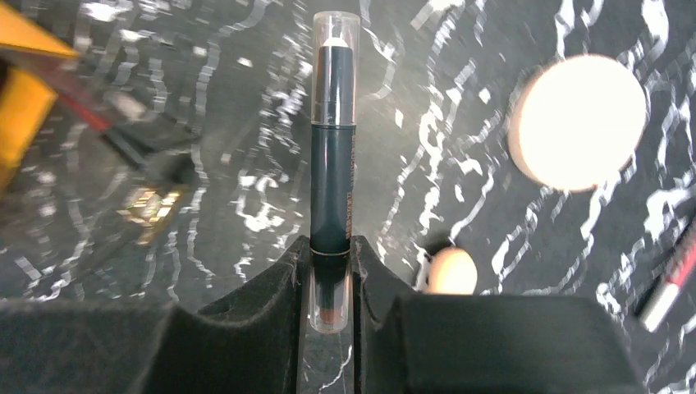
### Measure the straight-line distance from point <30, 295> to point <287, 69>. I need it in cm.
~23.6 cm

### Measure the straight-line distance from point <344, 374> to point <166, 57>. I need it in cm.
~26.2 cm

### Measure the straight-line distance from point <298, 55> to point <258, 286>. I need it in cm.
~16.9 cm

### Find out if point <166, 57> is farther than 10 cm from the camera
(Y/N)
Y

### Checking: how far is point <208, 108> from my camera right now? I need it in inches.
~8.7 in

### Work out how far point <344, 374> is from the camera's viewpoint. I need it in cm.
~28.8 cm

